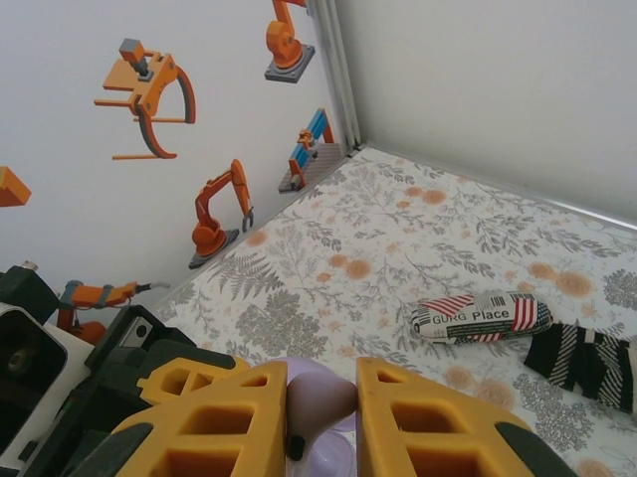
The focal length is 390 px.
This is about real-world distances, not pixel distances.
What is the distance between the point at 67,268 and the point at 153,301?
0.174 m

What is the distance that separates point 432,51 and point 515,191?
0.923ft

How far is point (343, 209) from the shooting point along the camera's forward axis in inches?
28.99

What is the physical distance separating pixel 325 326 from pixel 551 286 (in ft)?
1.012

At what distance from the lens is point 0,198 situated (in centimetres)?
52.8

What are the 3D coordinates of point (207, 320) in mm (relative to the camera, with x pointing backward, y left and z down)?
(-622, 178, 132)

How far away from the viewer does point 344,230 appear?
0.696 m

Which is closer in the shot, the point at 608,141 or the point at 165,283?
the point at 608,141

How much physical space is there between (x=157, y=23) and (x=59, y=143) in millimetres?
226

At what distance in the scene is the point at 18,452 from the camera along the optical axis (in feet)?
0.485

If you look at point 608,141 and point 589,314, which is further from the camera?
point 608,141

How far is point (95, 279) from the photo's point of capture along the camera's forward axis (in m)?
0.659

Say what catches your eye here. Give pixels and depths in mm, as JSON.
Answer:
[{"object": "packet", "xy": [481, 316], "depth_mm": 474}, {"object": "cloth", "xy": [589, 363], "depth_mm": 428}, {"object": "wall stickers", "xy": [149, 79], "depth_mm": 597}]

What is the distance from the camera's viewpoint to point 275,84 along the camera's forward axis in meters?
0.749

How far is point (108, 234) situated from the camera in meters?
0.647

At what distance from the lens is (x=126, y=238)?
2.199 ft

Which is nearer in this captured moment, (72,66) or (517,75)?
(72,66)

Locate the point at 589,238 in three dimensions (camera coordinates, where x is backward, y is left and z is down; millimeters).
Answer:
(-556, -386, 0)
